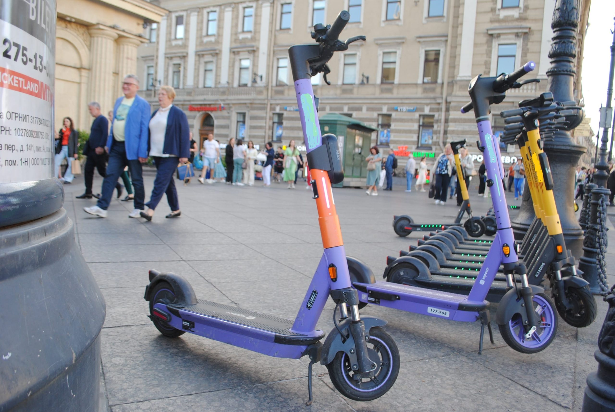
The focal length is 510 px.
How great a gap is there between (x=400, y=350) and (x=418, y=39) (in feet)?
104

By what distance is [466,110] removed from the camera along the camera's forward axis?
3.87 m

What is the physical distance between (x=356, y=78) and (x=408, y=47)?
3822 mm

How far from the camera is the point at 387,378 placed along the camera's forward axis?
7.40 feet

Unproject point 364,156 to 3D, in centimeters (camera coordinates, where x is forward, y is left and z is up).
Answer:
(2558, -284, 247)

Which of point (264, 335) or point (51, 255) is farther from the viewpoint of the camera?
point (264, 335)

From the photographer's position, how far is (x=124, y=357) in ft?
8.50

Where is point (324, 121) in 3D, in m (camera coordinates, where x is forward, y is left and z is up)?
(23.28, -0.76, 3.83)

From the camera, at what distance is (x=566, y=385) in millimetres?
2633

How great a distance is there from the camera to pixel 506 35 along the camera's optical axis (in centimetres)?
2933

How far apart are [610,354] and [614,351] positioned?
3 cm

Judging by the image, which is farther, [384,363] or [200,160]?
[200,160]

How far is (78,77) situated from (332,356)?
1734 centimetres

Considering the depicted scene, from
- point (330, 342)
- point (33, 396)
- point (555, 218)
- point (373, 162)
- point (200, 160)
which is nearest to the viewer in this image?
point (33, 396)

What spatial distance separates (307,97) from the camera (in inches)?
93.9

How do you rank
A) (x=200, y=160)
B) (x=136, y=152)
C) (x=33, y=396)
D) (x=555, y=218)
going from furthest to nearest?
1. (x=200, y=160)
2. (x=136, y=152)
3. (x=555, y=218)
4. (x=33, y=396)

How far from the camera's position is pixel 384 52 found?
3297 centimetres

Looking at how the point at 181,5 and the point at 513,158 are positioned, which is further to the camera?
the point at 181,5

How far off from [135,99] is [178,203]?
1677 millimetres

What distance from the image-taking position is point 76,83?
1705 centimetres

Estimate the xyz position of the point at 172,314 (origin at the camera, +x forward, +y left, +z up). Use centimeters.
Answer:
(279, 74, -59)

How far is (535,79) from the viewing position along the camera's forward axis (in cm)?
359

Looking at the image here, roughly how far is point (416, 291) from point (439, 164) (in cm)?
1083
